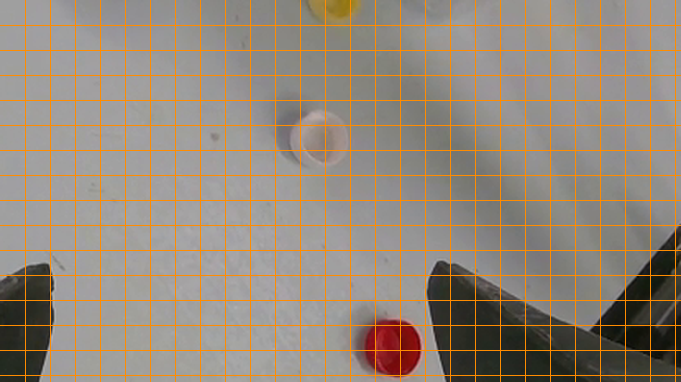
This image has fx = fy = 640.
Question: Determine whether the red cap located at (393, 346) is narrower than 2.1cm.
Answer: No.

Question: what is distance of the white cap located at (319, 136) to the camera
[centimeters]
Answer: 36.6cm.

